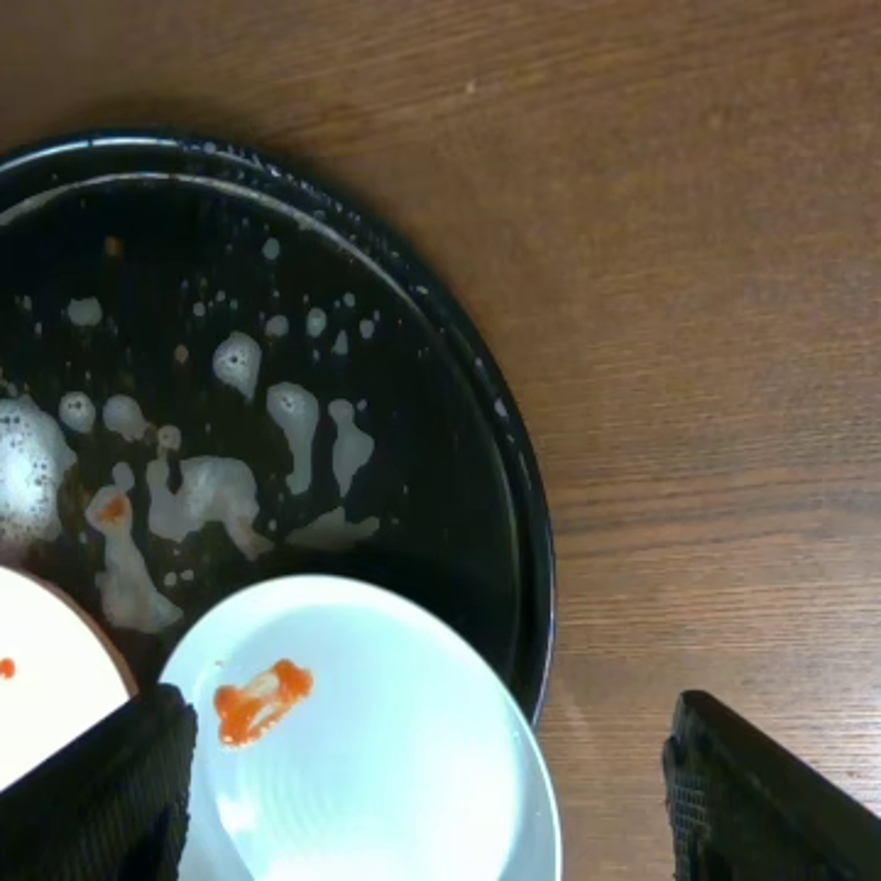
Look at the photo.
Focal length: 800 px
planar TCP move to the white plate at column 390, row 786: 1.5 centimetres left / 19.8 centimetres down
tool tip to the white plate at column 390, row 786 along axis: 16.8 centimetres
